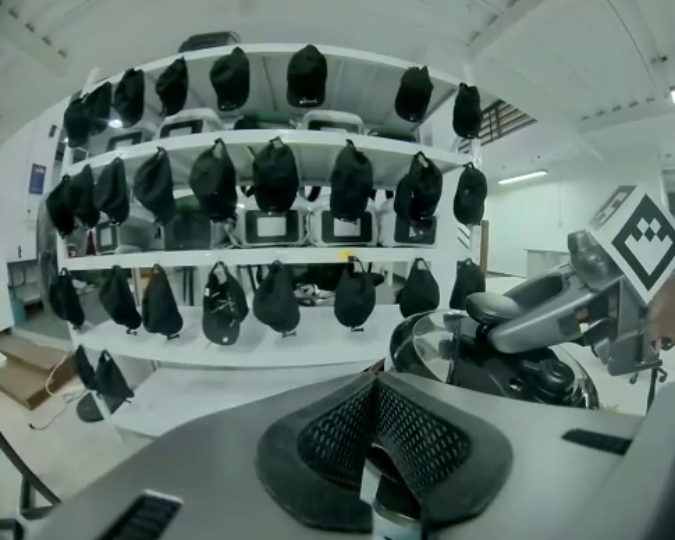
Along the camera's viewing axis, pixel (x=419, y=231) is 76 cm out.
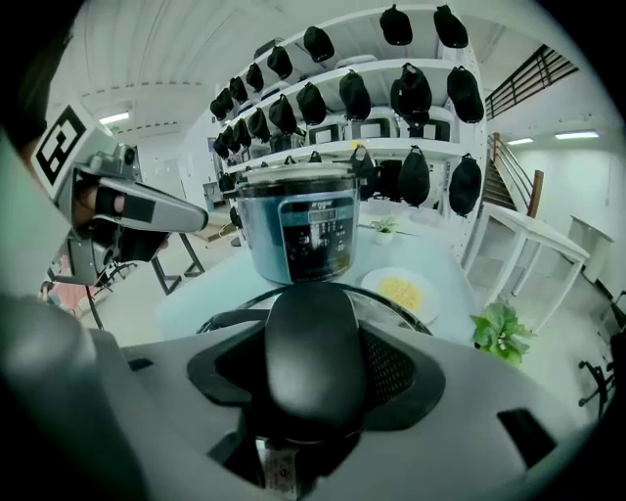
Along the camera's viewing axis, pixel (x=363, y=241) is 46 cm out.
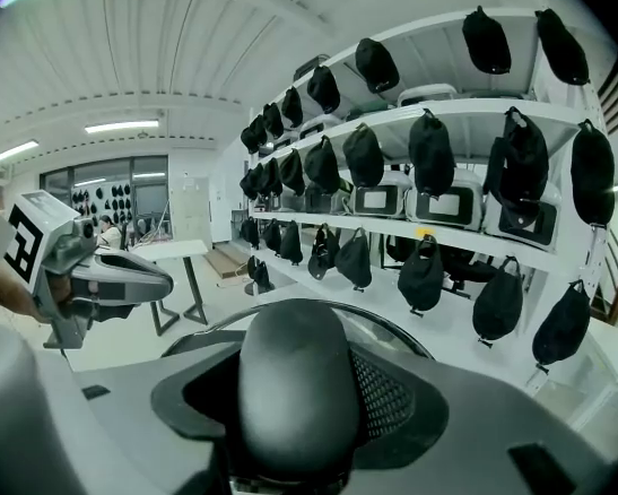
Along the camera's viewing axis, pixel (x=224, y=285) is 225 cm out.
